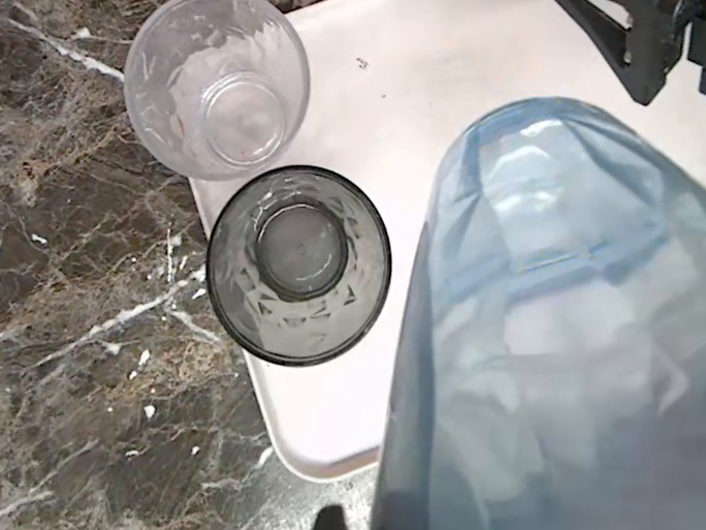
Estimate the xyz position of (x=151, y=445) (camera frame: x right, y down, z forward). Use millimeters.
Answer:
(-124, 100, 457)

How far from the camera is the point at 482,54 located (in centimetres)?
45.3

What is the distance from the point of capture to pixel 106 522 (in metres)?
0.46

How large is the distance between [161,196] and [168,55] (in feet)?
0.45

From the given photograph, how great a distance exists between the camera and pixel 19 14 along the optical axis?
43.6 cm

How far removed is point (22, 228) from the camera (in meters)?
0.44

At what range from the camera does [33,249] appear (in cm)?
44.5

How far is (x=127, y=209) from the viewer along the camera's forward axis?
0.45m

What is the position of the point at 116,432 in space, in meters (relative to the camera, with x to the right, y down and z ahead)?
(-0.146, 0.092, 0.455)

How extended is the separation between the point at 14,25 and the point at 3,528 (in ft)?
0.95

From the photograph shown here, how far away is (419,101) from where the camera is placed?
45.3 centimetres

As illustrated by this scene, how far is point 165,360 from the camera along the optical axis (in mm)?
455

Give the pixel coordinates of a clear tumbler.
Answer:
(220, 84)
